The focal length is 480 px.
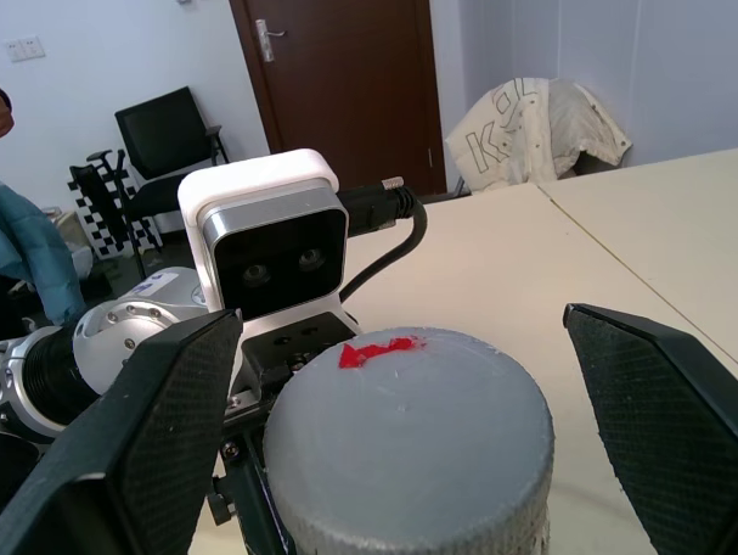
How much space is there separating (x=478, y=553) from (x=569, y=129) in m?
1.267

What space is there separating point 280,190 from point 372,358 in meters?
0.068

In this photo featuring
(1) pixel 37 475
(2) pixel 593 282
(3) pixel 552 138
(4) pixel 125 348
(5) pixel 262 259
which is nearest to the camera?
(1) pixel 37 475

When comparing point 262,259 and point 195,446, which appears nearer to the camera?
point 195,446

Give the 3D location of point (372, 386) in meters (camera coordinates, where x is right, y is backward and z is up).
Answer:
(0.001, -0.088, -0.020)

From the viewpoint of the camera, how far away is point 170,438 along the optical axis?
0.216ft

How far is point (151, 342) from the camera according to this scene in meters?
0.075

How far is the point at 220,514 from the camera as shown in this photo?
0.147 m

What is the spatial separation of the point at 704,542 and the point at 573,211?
593mm

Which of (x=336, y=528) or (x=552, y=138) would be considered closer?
(x=336, y=528)

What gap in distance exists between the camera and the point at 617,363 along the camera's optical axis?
8.2 centimetres

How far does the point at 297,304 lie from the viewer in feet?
0.535

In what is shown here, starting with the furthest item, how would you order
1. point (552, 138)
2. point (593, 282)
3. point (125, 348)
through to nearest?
point (552, 138) > point (593, 282) > point (125, 348)

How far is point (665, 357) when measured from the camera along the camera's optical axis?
0.070m

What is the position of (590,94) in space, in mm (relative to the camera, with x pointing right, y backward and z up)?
(555, -1197, 460)

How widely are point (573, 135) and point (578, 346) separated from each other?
120.3 cm

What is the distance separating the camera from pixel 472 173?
1.513 m

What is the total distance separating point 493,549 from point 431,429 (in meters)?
0.019

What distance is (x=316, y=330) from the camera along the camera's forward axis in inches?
6.81

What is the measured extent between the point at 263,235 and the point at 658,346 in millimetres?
99

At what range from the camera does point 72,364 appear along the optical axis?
0.788ft

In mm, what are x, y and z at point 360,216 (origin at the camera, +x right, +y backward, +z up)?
(-3, -167, 21)

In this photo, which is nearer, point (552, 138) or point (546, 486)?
point (546, 486)
